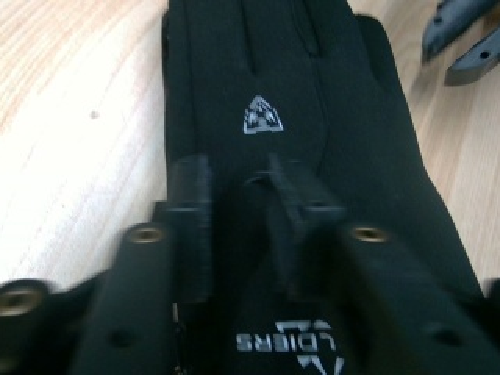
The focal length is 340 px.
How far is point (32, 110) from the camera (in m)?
0.14
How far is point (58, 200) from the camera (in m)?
0.13
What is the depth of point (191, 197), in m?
0.09
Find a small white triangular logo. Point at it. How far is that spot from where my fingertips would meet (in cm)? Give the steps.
Where the fingertips would meet: at (243, 207), depth ≈ 11.2 cm
Small white triangular logo: at (263, 117), depth ≈ 12.9 cm
Ahead = object depth - fingertip depth = 12.9 - 11.2 = 1.7 cm
Right of the fingertips ≈ 0.9 cm
Down from the fingertips ≈ -3.3 cm
Total distance = √(ahead² + right² + down²) = √(1.7² + 0.9² + (-3.3)²) = 3.8 cm
